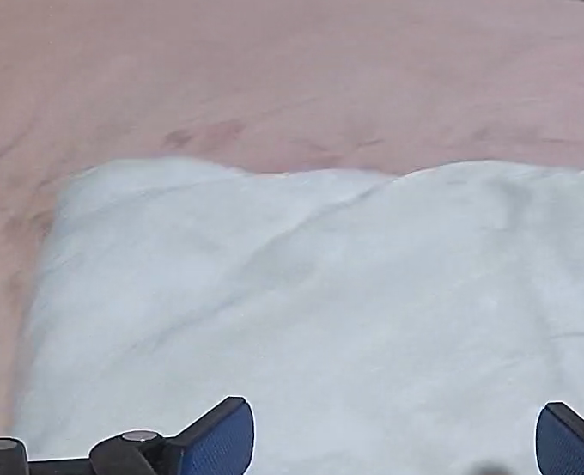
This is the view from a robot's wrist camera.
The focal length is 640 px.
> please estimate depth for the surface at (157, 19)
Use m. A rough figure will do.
0.51 m
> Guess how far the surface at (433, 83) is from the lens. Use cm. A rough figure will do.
45 cm
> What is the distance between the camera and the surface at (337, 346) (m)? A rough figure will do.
0.19 m
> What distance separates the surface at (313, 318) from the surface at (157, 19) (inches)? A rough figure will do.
15 in
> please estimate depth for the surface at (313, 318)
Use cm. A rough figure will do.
20 cm
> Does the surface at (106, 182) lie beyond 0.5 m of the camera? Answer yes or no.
No
